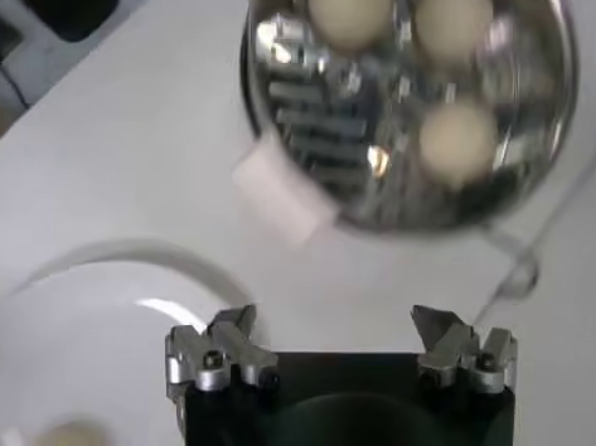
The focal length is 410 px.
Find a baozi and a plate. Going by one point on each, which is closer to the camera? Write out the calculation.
Baozi: at (459, 139), depth ≈ 37.1 cm
Plate: at (73, 324), depth ≈ 45.4 cm
Comparison: 37.1 < 45.4
Closer: baozi
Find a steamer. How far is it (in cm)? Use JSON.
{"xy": [324, 122], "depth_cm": 38.3}
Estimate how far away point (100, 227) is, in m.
0.470
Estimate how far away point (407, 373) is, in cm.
15.3
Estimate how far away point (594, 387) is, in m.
0.634
